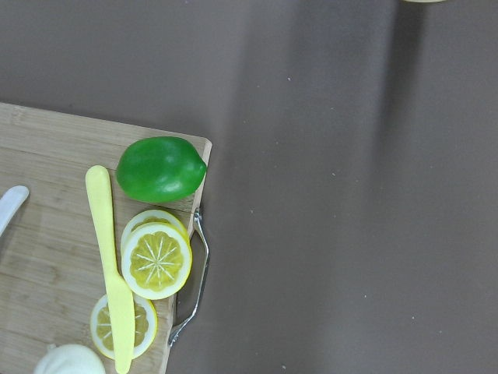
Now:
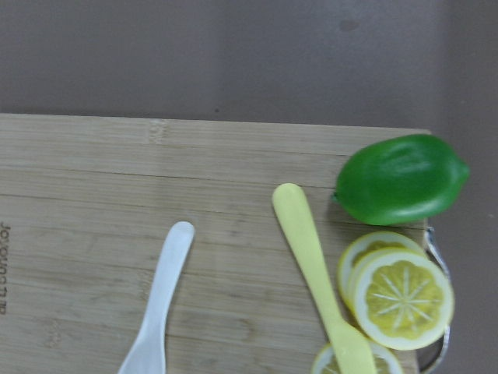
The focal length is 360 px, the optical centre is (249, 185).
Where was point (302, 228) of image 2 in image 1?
[100, 200]
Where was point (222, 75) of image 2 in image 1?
[76, 79]
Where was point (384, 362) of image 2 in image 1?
[144, 311]
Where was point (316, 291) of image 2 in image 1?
[101, 248]
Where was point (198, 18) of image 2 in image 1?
[65, 32]
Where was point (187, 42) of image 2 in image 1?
[55, 49]
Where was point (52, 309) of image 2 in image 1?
out of view
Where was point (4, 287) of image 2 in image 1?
out of view
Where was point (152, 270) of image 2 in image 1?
out of view
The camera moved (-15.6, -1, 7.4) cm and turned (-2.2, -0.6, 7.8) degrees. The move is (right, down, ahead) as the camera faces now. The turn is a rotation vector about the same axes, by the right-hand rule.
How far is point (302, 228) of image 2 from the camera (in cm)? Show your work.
In image 1: (100, 200)
Lens distortion: small
Without the rotation = (100, 200) rotated by (2.2, 0.6, -7.8) degrees = (107, 206)
Disparity in x = 107 - 302 = -195 px
Pixels from centre = 107 - 249 = -142 px
Depth = (focal length * move right - pixels from centre * move ahead) / disparity = (360 * (-15.6) - (-142) * 7.4) / (-195) = (-5616 - (-1050.8)) / (-195) = -4565.2 / (-195) = 23.4 cm
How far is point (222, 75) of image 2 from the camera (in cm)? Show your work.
In image 1: (76, 79)
Lens distortion: small
Without the rotation = (76, 79) rotated by (2.2, 0.6, -7.8) degrees = (65, 89)
Disparity in x = 65 - 222 = -157 px
Pixels from centre = 65 - 249 = -184 px
Depth = (focal length * move right - pixels from centre * move ahead) / disparity = (360 * (-15.6) - (-184) * 7.4) / (-157) = (-5616 - (-1361.6)) / (-157) = -4254.4 / (-157) = 27.1 cm
